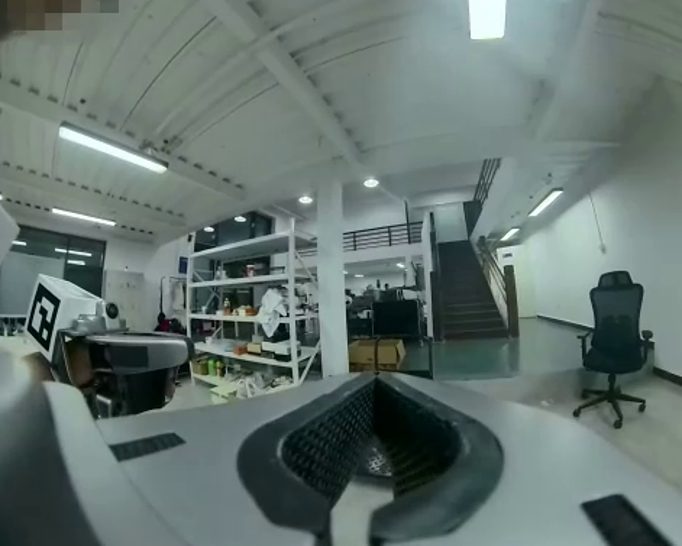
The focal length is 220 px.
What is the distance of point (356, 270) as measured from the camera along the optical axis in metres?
9.533

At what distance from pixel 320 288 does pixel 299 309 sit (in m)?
0.324

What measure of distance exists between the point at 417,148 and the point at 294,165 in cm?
156.1

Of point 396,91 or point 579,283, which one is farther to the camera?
point 579,283

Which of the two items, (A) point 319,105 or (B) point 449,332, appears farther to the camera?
(B) point 449,332

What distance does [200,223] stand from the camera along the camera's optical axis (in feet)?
12.672

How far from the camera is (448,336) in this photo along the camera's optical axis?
3.644 m

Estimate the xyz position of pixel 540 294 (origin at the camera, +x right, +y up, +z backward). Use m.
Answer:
(4.707, -0.568, -3.899)

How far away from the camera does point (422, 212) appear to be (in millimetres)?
8411

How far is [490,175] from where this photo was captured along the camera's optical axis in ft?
12.332

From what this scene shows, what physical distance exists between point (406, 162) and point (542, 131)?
4.876 feet

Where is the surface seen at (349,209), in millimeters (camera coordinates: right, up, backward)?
(329, 2721, -9133)

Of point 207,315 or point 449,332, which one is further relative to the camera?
point 449,332

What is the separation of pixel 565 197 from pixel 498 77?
2.992 meters

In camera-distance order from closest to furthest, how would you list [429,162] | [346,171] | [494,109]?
[494,109]
[429,162]
[346,171]

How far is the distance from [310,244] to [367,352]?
4.759 ft

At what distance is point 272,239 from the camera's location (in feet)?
7.514

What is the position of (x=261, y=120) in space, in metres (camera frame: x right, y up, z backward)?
(-0.824, 1.464, -1.863)

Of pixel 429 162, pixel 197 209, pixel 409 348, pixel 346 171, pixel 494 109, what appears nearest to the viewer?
pixel 494 109

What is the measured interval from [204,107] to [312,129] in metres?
1.056

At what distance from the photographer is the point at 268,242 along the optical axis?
238.6 cm

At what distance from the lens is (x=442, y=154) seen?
80.06 inches

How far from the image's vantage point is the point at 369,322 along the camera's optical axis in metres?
4.382
